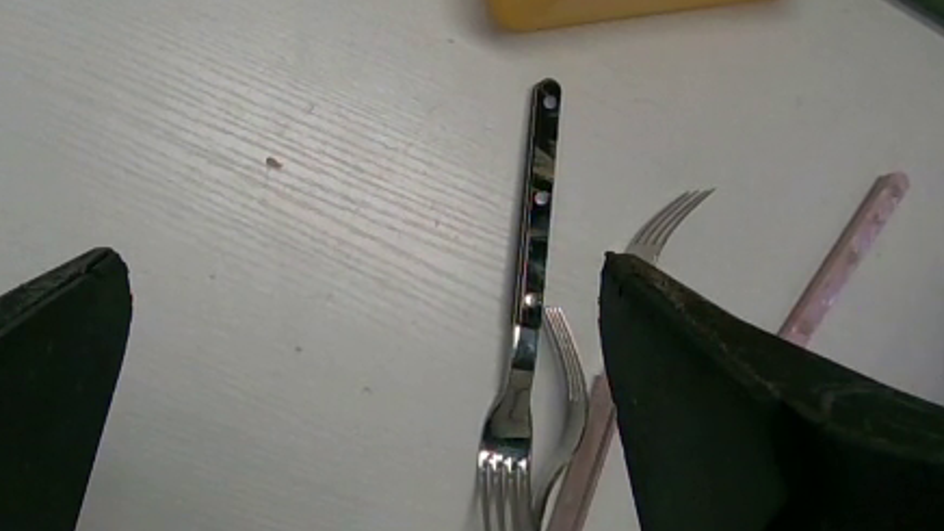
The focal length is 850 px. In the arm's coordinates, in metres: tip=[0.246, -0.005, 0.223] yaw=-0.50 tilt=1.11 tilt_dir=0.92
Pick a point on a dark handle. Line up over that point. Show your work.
Dark handle: pixel (533, 230)
Spot straight below the gripper: (229, 312)
Offset right in the picture ≈ 0.133 m
Offset up in the picture ≈ 0.038 m
Picture right, in the arm's axes = (cos(yaw), sin(yaw)) = (cos(-0.50), sin(-0.50)) = (0.878, -0.479)
Picture up, in the arm's axes = (-sin(yaw), cos(yaw)) = (0.479, 0.878)
Move = offset right × picture right + offset up × picture up = 0.133 × (0.878, -0.479) + 0.038 × (0.479, 0.878) = (0.135, -0.030) m
Goal = tip + move = (0.246, -0.005) + (0.135, -0.030) = (0.381, -0.035) m
Length of the move = √(0.135² + (-0.030)²) = 0.138 m
Already lined up (within 0.02 m)? 0.138 ≥ 0.02, so no
